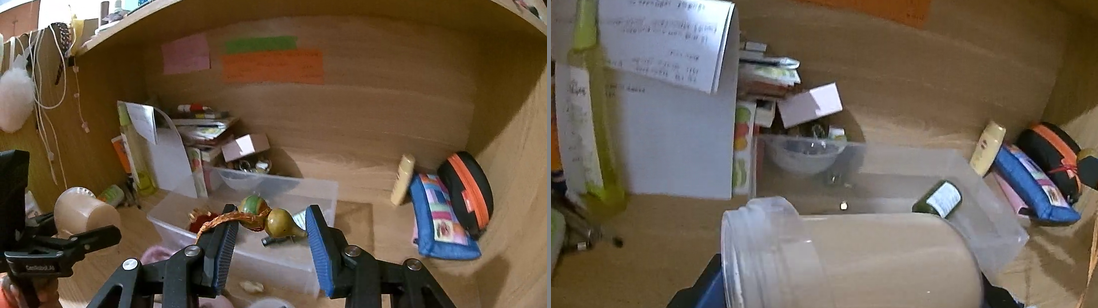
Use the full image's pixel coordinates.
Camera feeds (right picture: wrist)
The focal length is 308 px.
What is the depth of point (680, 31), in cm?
18.7
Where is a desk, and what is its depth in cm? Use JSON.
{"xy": [644, 241], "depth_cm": 24.6}
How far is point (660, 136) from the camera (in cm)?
27.0
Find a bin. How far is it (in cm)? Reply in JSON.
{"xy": [988, 222], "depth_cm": 31.3}
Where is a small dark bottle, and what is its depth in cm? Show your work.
Location: (938, 199)
Endpoints: (927, 191), (950, 215)
Span in pixels = sqrt((950 - 927)**2 + (215 - 191)**2) = 33 px
True span ~ 3.7 cm
Distance = focal length * true span / span in pixels = 308 * 3.7 / 33 = 34.5 cm
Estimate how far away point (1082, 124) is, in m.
0.42
